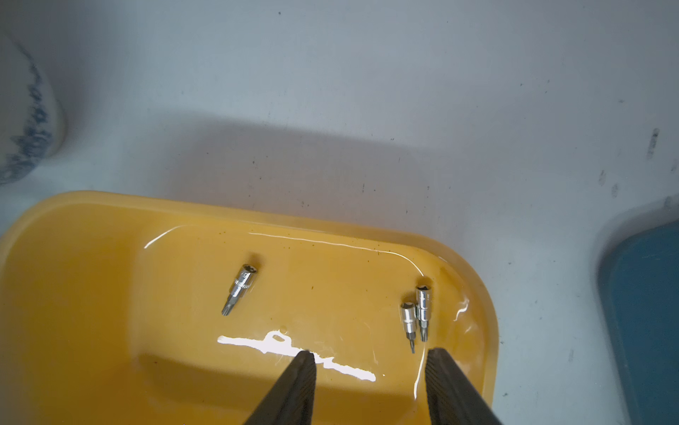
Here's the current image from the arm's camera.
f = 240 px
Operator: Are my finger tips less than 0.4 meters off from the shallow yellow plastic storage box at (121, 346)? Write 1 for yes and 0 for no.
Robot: 1
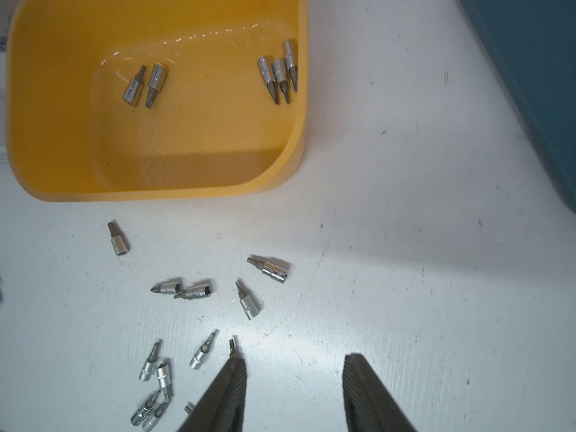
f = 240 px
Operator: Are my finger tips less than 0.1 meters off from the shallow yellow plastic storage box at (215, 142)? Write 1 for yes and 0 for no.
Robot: 0
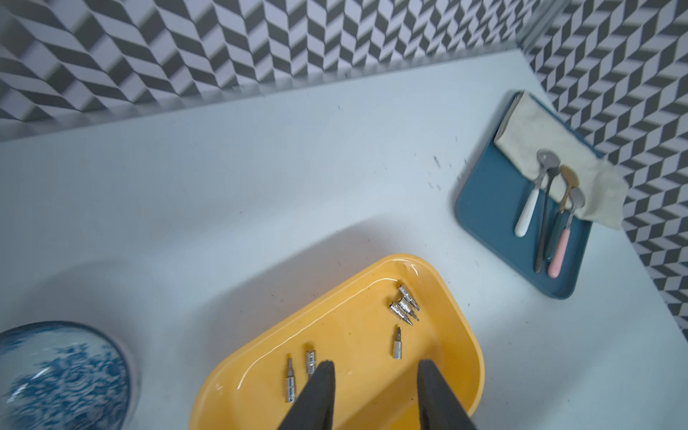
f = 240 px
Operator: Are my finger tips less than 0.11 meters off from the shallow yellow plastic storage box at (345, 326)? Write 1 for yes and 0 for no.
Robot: 0
